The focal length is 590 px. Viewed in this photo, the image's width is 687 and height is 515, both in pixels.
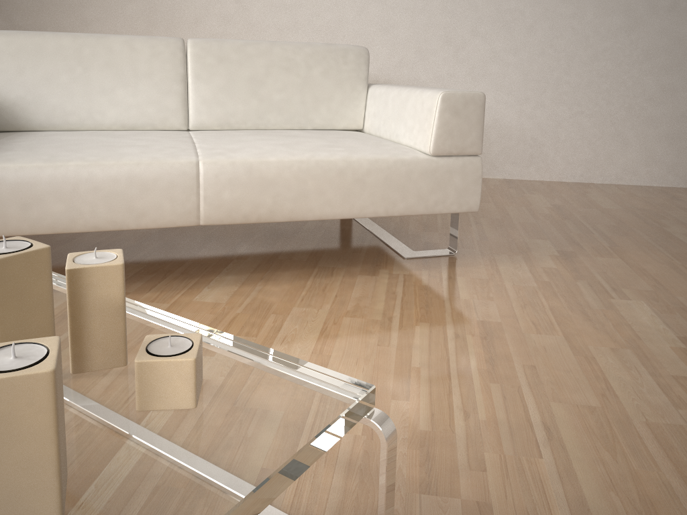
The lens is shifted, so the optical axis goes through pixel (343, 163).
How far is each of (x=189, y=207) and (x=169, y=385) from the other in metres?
1.01

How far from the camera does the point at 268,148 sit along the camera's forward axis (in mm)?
1760

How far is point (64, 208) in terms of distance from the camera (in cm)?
152

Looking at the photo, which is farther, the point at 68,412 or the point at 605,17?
the point at 605,17

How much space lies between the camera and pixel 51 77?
6.68ft

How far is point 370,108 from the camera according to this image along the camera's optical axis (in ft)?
7.64

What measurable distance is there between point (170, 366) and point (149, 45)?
1728 mm

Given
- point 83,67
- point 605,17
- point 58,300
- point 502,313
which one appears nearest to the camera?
point 58,300

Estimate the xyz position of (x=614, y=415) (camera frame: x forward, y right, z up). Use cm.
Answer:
(111, 51, -48)

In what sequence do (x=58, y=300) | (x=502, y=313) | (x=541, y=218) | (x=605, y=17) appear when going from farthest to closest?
(x=605, y=17), (x=541, y=218), (x=502, y=313), (x=58, y=300)

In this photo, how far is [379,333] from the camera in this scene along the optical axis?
4.69ft

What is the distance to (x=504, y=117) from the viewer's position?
11.7 feet

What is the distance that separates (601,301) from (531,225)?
33.1 inches

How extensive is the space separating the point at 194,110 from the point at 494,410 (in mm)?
1507

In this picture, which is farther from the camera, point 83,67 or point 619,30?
point 619,30

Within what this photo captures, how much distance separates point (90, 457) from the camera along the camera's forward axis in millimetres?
572

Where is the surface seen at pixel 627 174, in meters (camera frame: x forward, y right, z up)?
(3.51, 1.70, -0.07)

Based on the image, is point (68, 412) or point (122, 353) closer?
point (68, 412)

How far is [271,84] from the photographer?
7.41 feet

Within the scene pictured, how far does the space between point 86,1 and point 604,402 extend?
3758 millimetres

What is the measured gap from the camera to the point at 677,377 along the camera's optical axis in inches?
49.4

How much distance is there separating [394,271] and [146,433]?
132 centimetres

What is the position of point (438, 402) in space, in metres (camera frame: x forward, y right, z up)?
(1.14, 0.18, -0.46)
